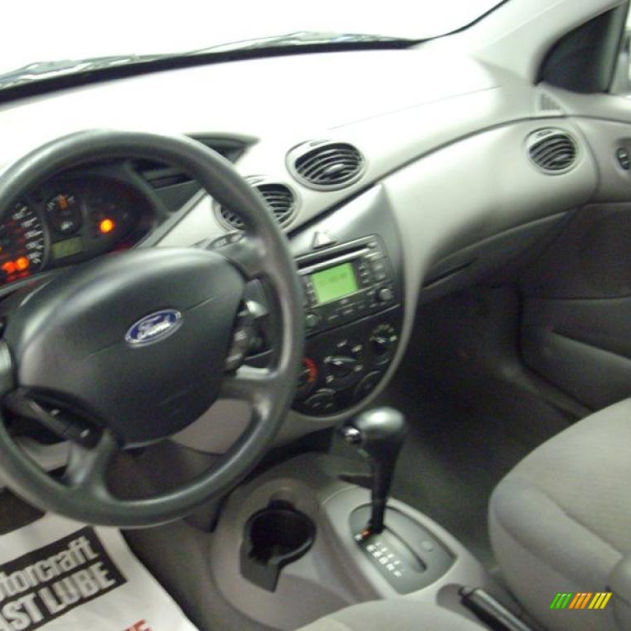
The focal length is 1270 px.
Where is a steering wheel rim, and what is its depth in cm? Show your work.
Location: (0, 366)
Opposite edges: (30, 500), (209, 150)
Size in the image = √((209 − 30)² + (500 − 150)²) = 393 px
Physical size ≈ 37.2 cm
Distance = focal length × physical size ÷ size in the image = 1270 × 37.2 ÷ 393 = 120.2 cm
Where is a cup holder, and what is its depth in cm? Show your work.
Location: (274, 542)
Opposite edges: (247, 580), (297, 511)
Size in the image = √((297 − 247)² + (580 − 511)²) = 85 px
Physical size ≈ 11.1 cm
Distance = focal length × physical size ÷ size in the image = 1270 × 11.1 ÷ 85 = 165.8 cm
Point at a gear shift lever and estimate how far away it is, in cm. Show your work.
Location: (379, 453)
Opposite edges: (376, 407), (381, 531)
Size in the image = √((381 − 376)² + (531 − 407)²) = 124 px
Physical size ≈ 14.7 cm
Distance = focal length × physical size ÷ size in the image = 1270 × 14.7 ÷ 124 = 150.6 cm
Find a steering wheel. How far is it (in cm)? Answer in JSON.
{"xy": [121, 339], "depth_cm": 121.2}
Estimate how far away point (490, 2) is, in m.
1.91
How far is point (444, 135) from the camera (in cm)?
168.5
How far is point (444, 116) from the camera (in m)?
1.71
